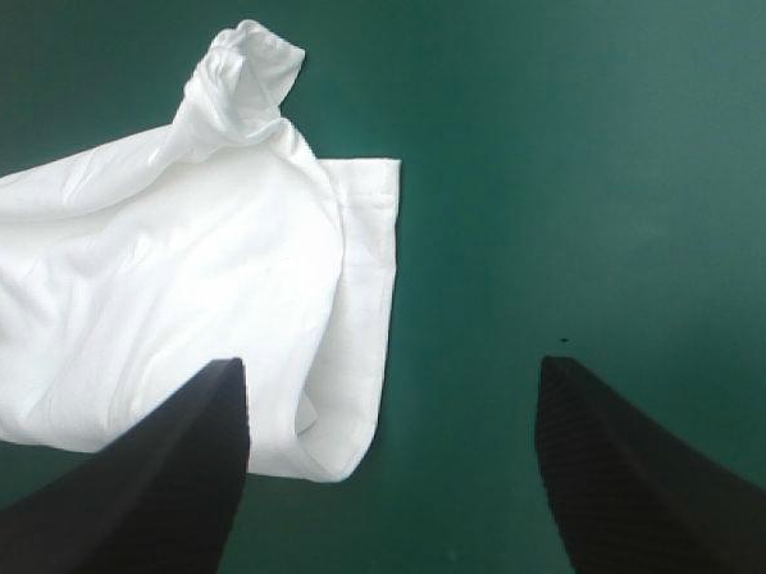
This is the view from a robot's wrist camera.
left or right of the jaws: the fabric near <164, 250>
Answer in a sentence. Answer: For alignment with the fabric near <164, 250>, the direction of travel is left.
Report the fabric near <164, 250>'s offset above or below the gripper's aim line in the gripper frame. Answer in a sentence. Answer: The gripper's vertical error to the fabric near <164, 250>, expressed in its own frame, is 1.9 inches down.
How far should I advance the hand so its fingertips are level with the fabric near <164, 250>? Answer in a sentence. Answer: Along the gripper's pointing direction, the fabric near <164, 250> lies ahead of the fingertips by 7.7 inches.
